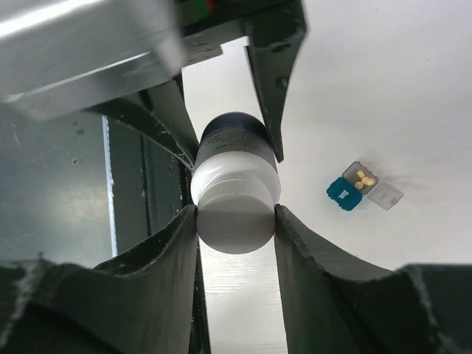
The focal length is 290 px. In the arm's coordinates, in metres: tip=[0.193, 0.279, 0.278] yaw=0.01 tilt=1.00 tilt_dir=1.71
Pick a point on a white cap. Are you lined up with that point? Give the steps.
White cap: at (237, 213)
Spot straight below the gripper: (236, 211)
Offset right in the picture ≈ 0.003 m
Offset up in the picture ≈ -0.001 m
Picture right, in the arm's axes = (cos(yaw), sin(yaw)) = (cos(0.01), sin(0.01)) = (1.000, 0.010)
Picture up, in the arm's axes = (-sin(yaw), cos(yaw)) = (-0.010, 1.000)
Move = offset right × picture right + offset up × picture up = 0.003 × (1.000, 0.010) + (-0.001) × (-0.010, 1.000) = (0.003, -0.001) m
Goal = tip + move = (0.193, 0.279) + (0.003, -0.001) = (0.196, 0.278) m
Distance to move = √(0.003² + (-0.001)²) = 0.003 m
Lined up (within 0.02 m)? 0.003 < 0.02, so yes
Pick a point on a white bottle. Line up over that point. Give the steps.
White bottle: at (234, 180)
Spot straight below the gripper: (236, 211)
Offset right in the picture ≈ 0.001 m
Offset up in the picture ≈ 0.015 m
Picture right, in the arm's axes = (cos(yaw), sin(yaw)) = (cos(0.01), sin(0.01)) = (1.000, 0.010)
Picture up, in the arm's axes = (-sin(yaw), cos(yaw)) = (-0.010, 1.000)
Move = offset right × picture right + offset up × picture up = 0.001 × (1.000, 0.010) + 0.015 × (-0.010, 1.000) = (0.001, 0.015) m
Goal = tip + move = (0.193, 0.279) + (0.001, 0.015) = (0.194, 0.294) m
Distance to move = √(0.001² + 0.015²) = 0.015 m
Lined up before moving (within 0.02 m)? 0.015 < 0.02, so yes
